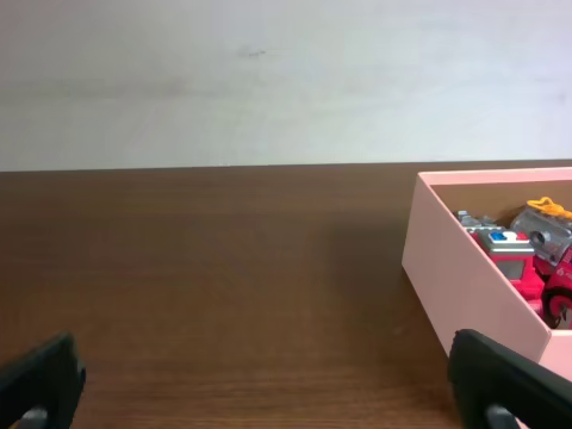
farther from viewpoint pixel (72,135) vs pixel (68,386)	Pixel (72,135)
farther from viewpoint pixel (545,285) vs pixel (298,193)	Pixel (298,193)
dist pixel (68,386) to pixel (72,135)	0.615 meters
